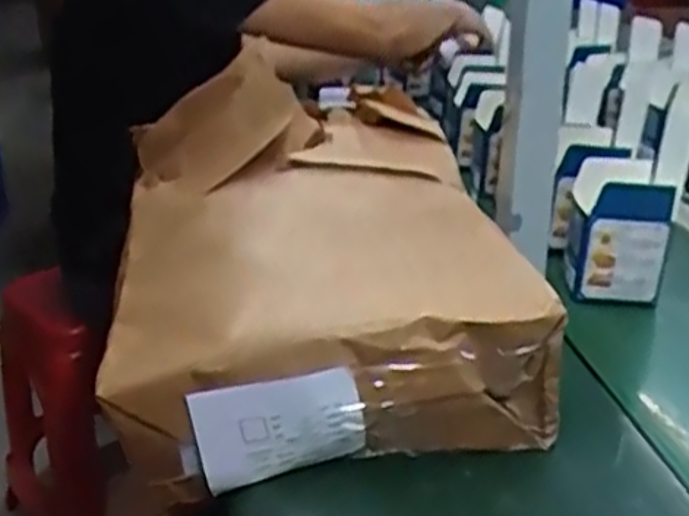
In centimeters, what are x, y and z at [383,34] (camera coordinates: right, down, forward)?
(5.1, -28.8, 113.9)

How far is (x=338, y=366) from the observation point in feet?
1.90

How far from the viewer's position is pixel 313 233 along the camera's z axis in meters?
0.69

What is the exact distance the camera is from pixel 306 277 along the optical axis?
0.62m

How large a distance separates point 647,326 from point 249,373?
1.458 feet

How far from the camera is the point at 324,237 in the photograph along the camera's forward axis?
2.212ft

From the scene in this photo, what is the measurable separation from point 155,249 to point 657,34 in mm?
855

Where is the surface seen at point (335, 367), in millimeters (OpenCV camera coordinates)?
(-6, 73, 578)

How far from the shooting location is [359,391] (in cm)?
58.4

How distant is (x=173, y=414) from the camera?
591 millimetres

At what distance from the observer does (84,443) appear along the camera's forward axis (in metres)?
1.61

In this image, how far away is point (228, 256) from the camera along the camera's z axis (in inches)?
26.40

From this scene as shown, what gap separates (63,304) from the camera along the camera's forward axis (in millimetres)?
1364

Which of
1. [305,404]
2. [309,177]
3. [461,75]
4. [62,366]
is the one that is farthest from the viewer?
[62,366]

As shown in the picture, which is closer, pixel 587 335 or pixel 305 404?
pixel 305 404

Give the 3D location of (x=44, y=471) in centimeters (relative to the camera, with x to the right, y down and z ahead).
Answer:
(-55.8, 39.7, 160.2)

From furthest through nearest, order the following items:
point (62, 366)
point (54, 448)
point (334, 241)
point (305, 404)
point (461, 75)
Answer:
point (54, 448), point (62, 366), point (461, 75), point (334, 241), point (305, 404)

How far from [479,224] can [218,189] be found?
0.24 m

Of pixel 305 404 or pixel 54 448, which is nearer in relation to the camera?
pixel 305 404

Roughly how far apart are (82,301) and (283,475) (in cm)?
83.2

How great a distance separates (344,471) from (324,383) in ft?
0.25

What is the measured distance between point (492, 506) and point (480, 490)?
0.044ft

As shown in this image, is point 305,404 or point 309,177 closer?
point 305,404
